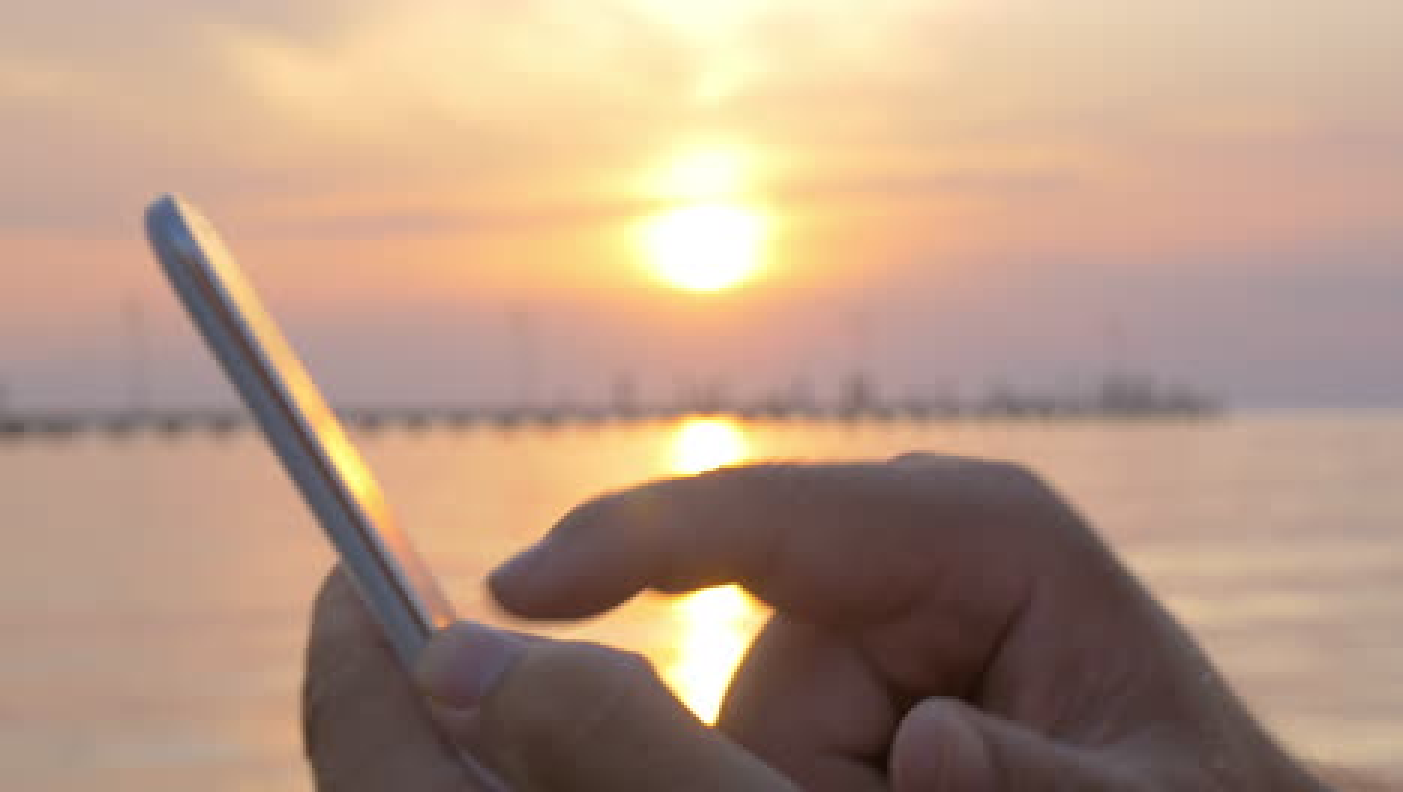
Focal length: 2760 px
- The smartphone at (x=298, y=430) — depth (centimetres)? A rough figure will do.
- 51cm.
